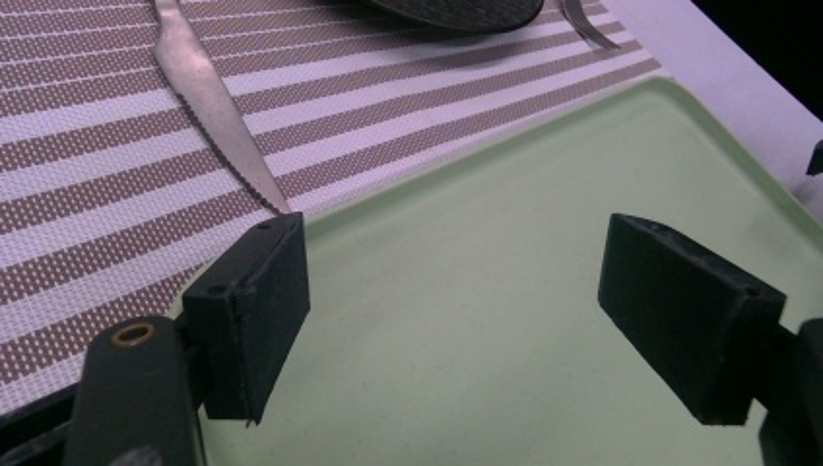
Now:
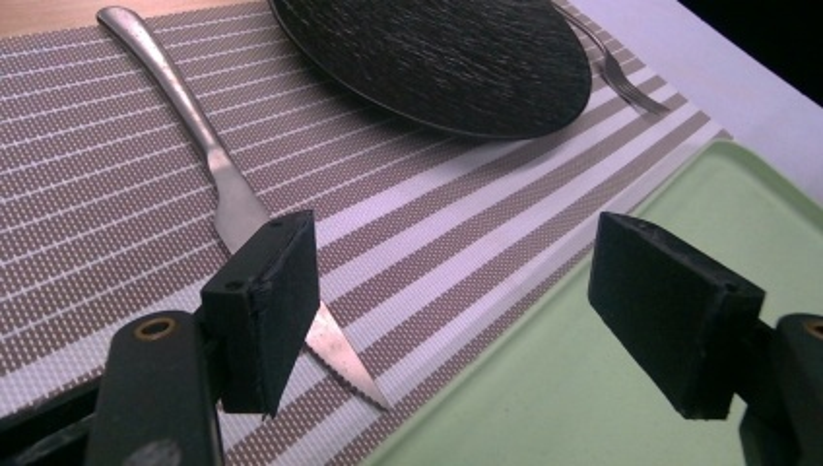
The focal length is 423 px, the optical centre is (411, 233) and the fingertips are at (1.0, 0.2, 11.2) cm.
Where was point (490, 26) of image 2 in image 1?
out of view
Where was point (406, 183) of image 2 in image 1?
[348, 58]
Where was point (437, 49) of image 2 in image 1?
out of view
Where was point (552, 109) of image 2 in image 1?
[499, 18]
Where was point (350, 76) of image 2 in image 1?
out of view
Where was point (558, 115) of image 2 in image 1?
[503, 22]
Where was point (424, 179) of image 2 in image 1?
[366, 58]
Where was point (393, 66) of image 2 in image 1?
out of view
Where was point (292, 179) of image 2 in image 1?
[237, 34]
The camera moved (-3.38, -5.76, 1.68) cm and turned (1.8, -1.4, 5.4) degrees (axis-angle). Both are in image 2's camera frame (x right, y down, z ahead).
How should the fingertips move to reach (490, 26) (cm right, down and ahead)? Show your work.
Same point in image 1: out of view, so can't triangulate
Estimated depth ≈ 29.3 cm
Right of the camera ≈ 5.5 cm
Down from the camera ≈ -14.5 cm
Offset = (right, down, depth) − fingertips = (5.5, -14.5, 29.3) − (1.0, 0.2, 11.2) = (4.5, -14.7, 18.1) cm
Would closing now pinch that exact spot? no
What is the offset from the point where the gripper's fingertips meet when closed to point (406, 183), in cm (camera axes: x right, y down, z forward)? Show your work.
Same point in image 1: (348, 58)
Lens distortion: small
Without the rotation = (348, 58) rotated by (-1.8, 1.4, -5.4) degrees = (344, 80)
Parallax in y = 80 − 183 = -103 px
Pixels from centre = 80 − 233 = -153 px
Depth = (focal length × move down − pixels from centre × move ahead) / parallax = (423 × (-5.76) − (-153) × 1.68) / (-103) = (-2436.48 − (-257.04)) / (-103) = -2179.44 / (-103) = 21.2 cm
Right of the camera = (x − centre x) × depth / focal length = (406 − 411) × 21.2 / 423 = -0.3 cm
Down from the camera = (y − centre y) × depth / focal length = (183 − 233) × 21.2 / 423 = -2.5 cm
Offset = (right, down, depth) − fingertips = (-0.3, -2.5, 21.2) − (1.0, 0.2, 11.2) = (-1.3, -2.7, 10.0) cm
Would closing now pinch that exact spot? no
